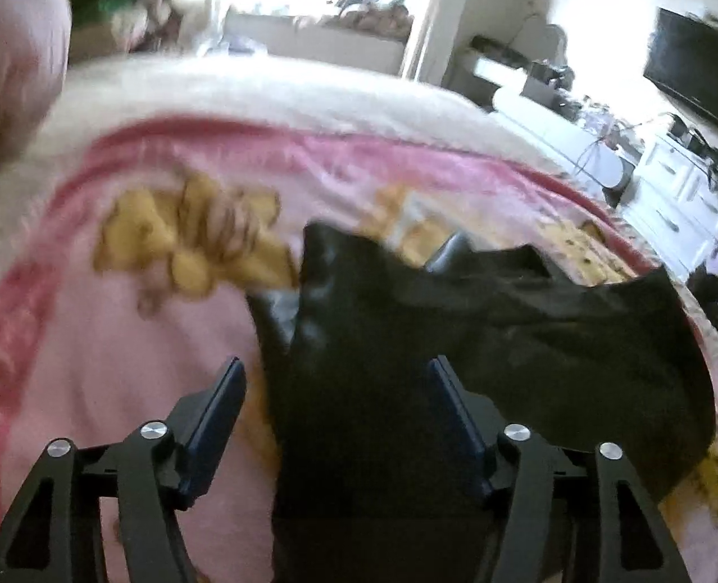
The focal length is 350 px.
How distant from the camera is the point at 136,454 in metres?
0.060

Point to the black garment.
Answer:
(446, 347)

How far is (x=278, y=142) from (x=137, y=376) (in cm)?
40.6

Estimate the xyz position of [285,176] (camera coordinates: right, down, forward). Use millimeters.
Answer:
(-91, -145, 413)

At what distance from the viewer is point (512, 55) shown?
2081 mm

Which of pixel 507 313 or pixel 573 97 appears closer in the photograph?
pixel 507 313

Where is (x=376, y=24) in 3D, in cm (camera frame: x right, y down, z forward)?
(17.0, -200.5, 204.6)

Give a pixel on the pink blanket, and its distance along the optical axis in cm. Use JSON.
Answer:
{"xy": [109, 370], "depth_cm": 18.2}

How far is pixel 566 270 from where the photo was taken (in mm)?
409

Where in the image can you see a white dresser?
(682, 196)

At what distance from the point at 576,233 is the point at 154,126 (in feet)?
2.341

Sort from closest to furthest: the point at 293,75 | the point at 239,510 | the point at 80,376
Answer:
the point at 239,510
the point at 80,376
the point at 293,75

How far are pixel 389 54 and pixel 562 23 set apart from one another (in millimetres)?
1403

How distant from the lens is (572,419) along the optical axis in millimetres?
194

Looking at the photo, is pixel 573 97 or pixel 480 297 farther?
pixel 573 97

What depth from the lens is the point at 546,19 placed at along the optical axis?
1712 millimetres

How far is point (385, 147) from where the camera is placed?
564 millimetres

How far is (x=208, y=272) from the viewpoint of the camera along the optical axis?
0.881ft

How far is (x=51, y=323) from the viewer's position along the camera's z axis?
0.612ft

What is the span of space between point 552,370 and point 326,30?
8.796 ft
